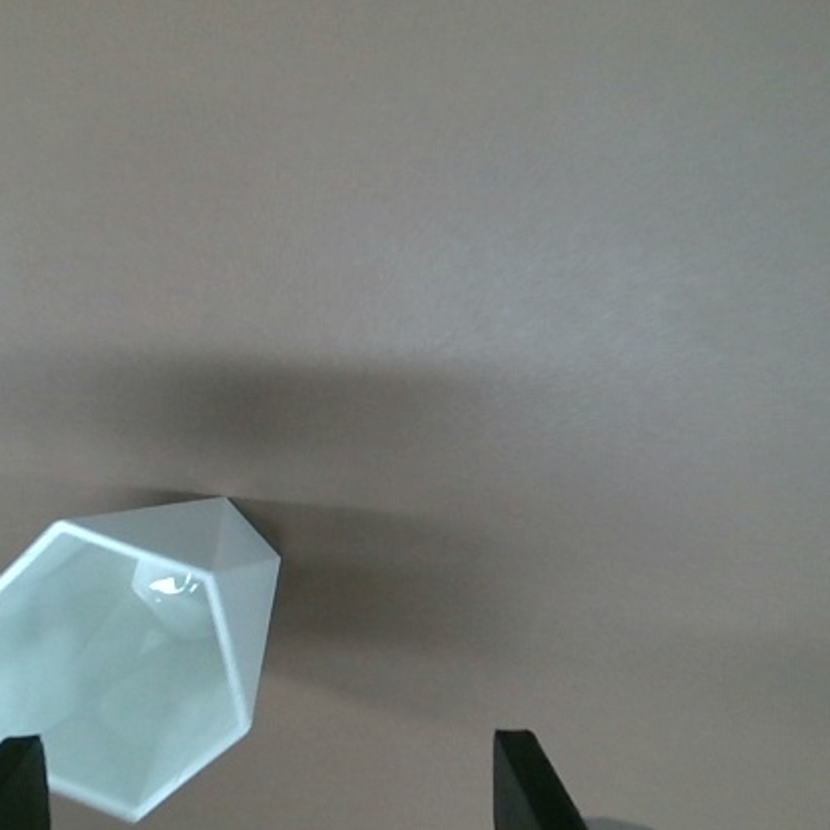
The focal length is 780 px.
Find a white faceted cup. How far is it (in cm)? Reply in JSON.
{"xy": [131, 614], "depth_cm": 29.8}
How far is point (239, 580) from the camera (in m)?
0.229
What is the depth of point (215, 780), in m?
0.318
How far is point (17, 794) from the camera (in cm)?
13.6
